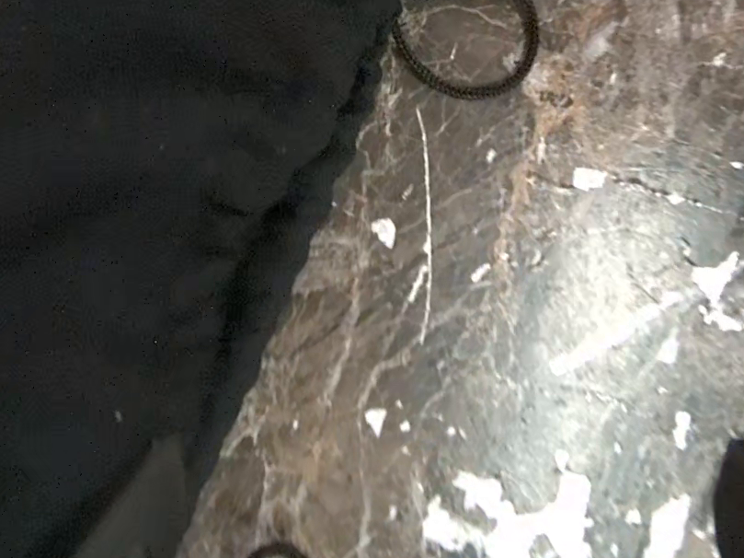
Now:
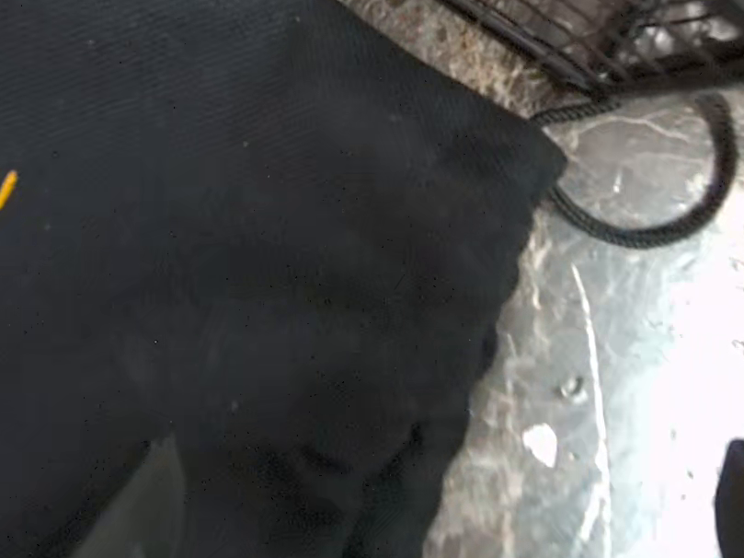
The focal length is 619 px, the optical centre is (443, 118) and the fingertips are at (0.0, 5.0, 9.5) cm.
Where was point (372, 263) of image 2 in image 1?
[264, 66]
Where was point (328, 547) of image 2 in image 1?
[220, 273]
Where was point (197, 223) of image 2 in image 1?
[137, 34]
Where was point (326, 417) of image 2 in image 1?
[224, 174]
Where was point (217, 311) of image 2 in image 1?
[148, 99]
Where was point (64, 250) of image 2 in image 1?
[35, 48]
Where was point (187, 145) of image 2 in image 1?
out of view
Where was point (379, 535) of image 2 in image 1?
[259, 275]
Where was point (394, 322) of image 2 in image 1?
[277, 107]
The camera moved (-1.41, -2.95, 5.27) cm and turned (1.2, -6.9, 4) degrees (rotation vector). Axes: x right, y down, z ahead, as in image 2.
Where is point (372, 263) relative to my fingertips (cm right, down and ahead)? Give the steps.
In image 1: (264, 66)
Lens distortion: small, but non-square pixels can throw off triangulation
Depth ≈ 10.4 cm
Right of the camera = (x − centre x) × depth / focal length = (372 − 443) × 10.4 / 619 = -1.2 cm
Down from the camera = (y − centre y) × depth / focal length = (263 − 118) × 10.4 / 619 = 2.4 cm
Offset = (right, down, depth) − fingertips = (-1.2, 2.4, 10.4) − (0.0, 5.0, 9.5) = (-1.2, -2.6, 0.9) cm
Would closing now pinch that exact spot? no
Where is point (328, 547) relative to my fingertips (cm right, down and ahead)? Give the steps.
In image 1: (220, 273)
Lens distortion: small
With the camera's turn undone = (220, 273) rotated by (-1.2, 6.9, -4) degrees = (311, 294)
Disparity in y = 294 − 547 = -253 px
Pixels from centre = 294 − 118 = 176 px
Depth = (focal length × move down − pixels from centre × move ahead) / disparity = (619 × (-2.95) − 176 × 5.27) / (-253) = (-1826.05 − 927.52) / (-253) = -2753.57 / (-253) = 10.9 cm
Right of the camera ≈ -2.0 cm
Down from the camera ≈ 7.1 cm
Offset = (right, down, depth) − fingertips = (-2.0, 7.1, 10.9) − (0.0, 5.0, 9.5) = (-2.0, 2.1, 1.4) cm
Would closing now pinch that exact spot? no
